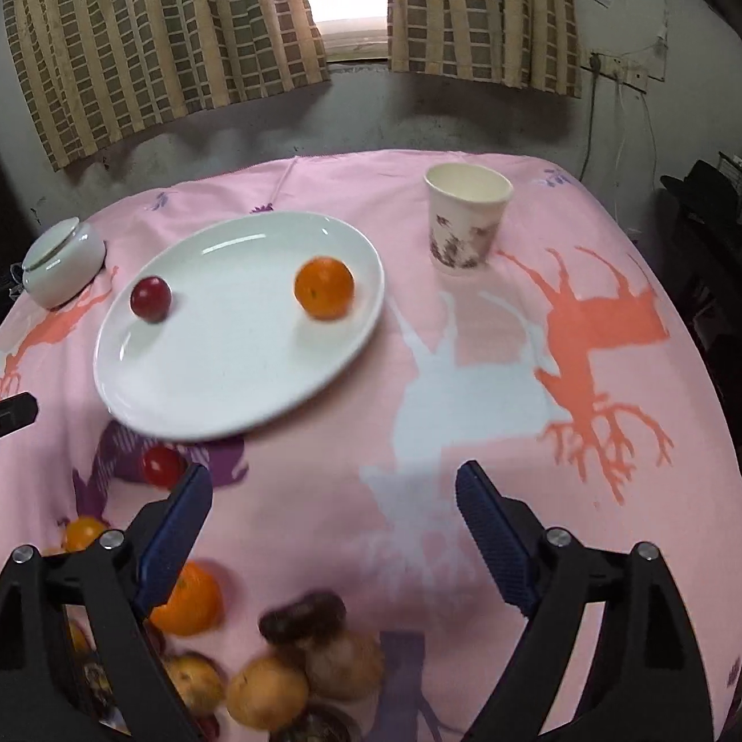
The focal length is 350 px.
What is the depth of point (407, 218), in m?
0.34
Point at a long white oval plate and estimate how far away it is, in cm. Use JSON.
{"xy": [237, 354], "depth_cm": 26.5}
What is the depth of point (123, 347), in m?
0.28
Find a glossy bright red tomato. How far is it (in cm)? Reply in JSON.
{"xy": [164, 467], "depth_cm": 19.9}
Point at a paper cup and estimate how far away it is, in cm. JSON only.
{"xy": [459, 228], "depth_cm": 24.1}
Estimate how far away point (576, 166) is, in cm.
72.2
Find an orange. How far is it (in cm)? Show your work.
Location: (323, 289)
Endpoints: (324, 257), (324, 320)
Span in the image = 320 − 257 = 63 px
True span ≈ 4.8 cm
Distance = focal length × true span / span in the image = 350 × 4.8 / 63 = 26.7 cm
